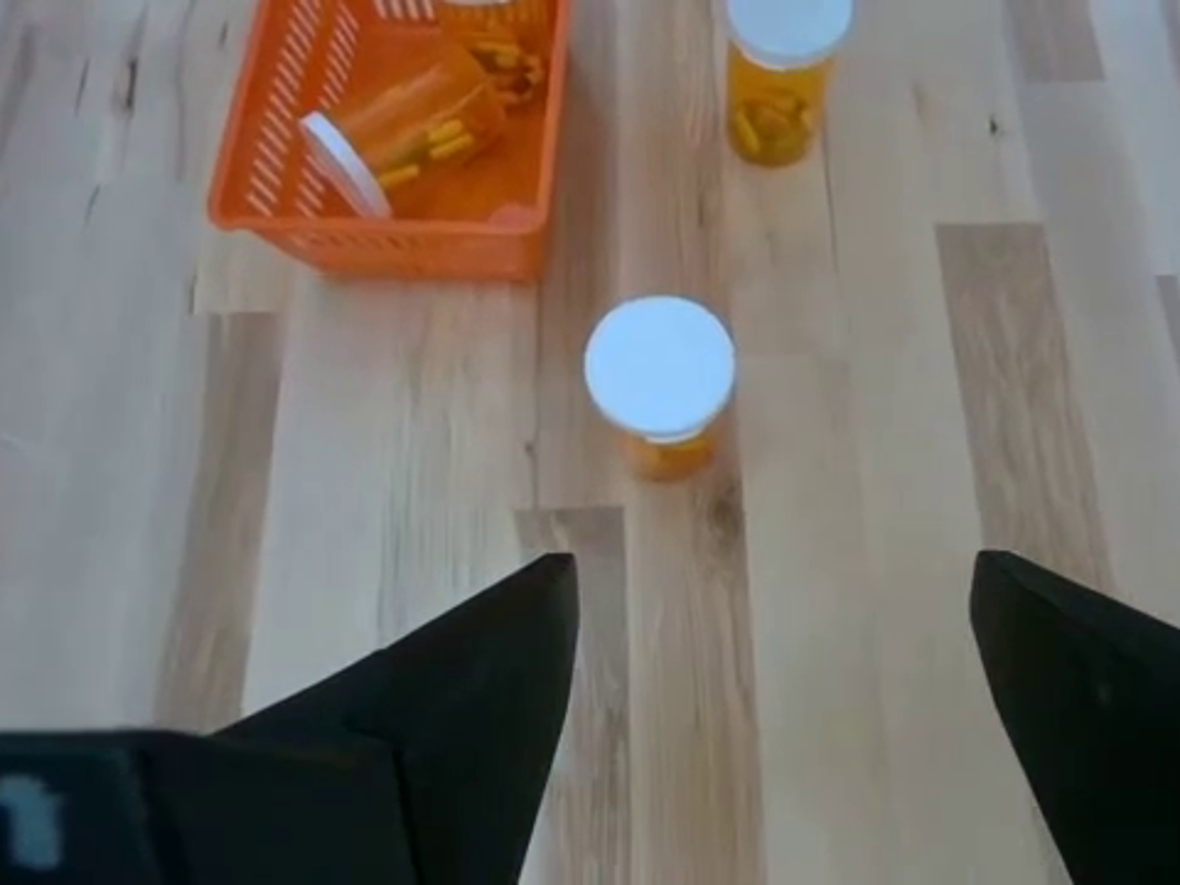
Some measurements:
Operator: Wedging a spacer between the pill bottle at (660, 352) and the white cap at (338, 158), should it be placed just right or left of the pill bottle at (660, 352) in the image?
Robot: left
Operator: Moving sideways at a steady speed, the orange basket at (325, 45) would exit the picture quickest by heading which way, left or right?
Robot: left
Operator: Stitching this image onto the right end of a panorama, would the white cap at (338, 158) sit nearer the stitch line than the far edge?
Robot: yes
